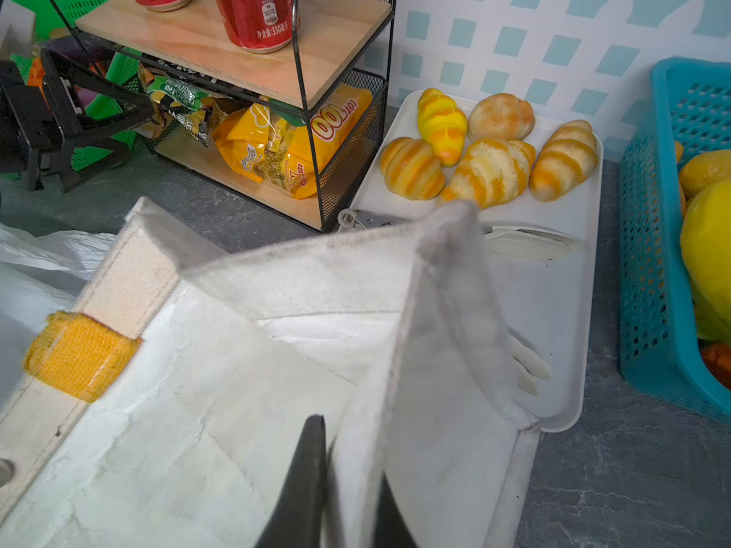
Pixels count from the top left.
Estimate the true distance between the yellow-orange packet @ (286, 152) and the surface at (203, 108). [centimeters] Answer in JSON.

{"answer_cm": 10.3}

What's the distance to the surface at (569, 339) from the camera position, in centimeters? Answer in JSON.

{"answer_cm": 31.9}

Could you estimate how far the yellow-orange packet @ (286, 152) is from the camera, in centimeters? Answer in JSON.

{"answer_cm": 32.9}

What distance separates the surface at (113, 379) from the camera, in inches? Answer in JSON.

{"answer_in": 6.0}

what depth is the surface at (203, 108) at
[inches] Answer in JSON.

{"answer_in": 12.5}

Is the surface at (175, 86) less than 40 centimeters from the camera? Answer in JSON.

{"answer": true}

